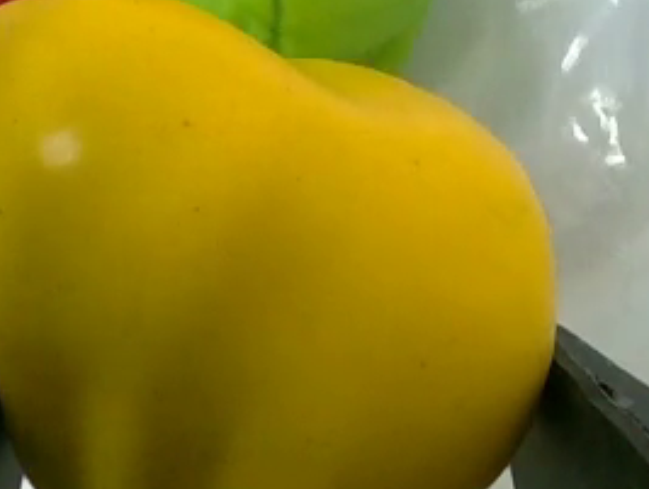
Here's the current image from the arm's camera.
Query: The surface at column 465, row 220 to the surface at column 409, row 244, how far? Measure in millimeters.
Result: Looks like 8 mm.
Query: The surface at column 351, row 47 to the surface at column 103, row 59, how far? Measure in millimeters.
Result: Looks like 71 mm.
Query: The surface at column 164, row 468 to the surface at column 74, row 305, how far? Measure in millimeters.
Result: Looks like 21 mm.
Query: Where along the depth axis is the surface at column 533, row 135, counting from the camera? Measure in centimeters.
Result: It's 18.7 cm away.
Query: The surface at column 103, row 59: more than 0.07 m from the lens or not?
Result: Yes.
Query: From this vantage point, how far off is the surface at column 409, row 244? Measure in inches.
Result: 4.0 in.
